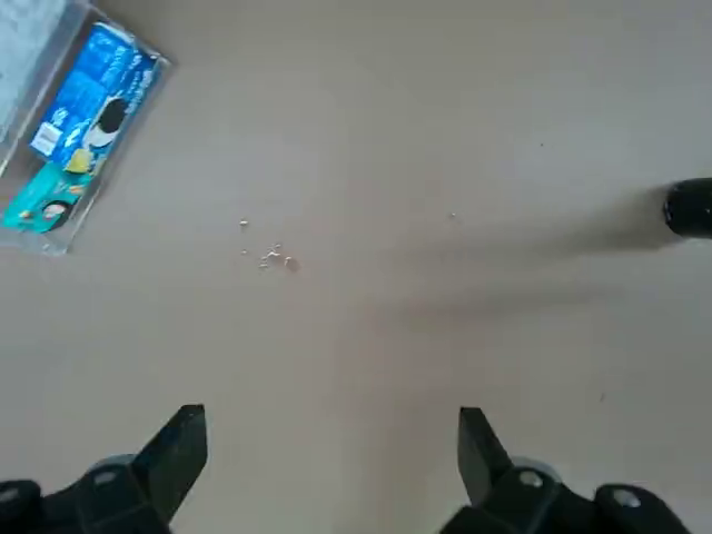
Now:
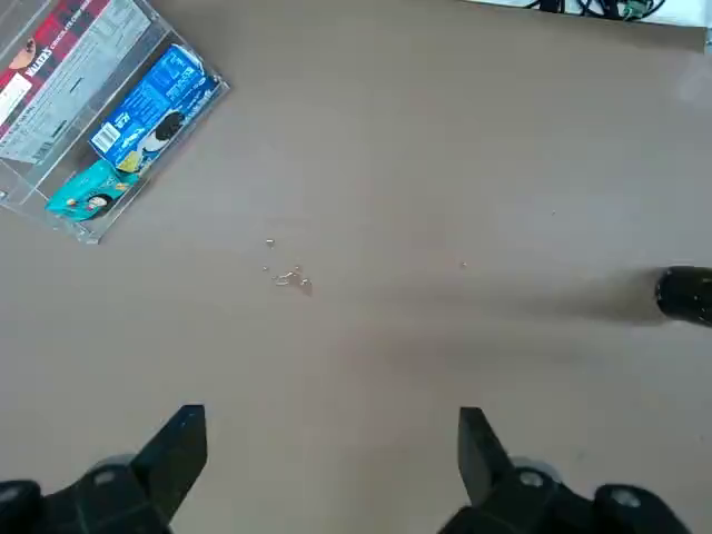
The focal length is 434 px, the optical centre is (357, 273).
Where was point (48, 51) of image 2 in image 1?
out of view
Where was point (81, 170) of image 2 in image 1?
[31, 178]
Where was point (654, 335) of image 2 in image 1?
[668, 258]
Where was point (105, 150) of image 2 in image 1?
[48, 153]
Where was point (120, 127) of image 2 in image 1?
[59, 124]
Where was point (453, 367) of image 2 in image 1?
[458, 325]
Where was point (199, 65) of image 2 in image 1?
[131, 42]
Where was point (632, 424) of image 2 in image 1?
[655, 355]
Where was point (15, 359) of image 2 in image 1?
[7, 385]
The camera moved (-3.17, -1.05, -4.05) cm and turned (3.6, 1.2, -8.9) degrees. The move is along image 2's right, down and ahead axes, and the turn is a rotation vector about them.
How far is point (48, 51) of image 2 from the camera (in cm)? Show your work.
Same point in image 1: out of view, so can't triangulate
Estimated depth ≈ 49.0 cm
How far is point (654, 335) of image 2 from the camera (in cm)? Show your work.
Same point in image 1: (668, 258)
Lens distortion: small
With the camera's turn undone = (668, 258) rotated by (-3.6, -1.2, 8.9) degrees = (652, 332)
Parallax in y = 332 - 335 = -3 px, too small to triangulate
Estimated depth ≈ 68.6 cm
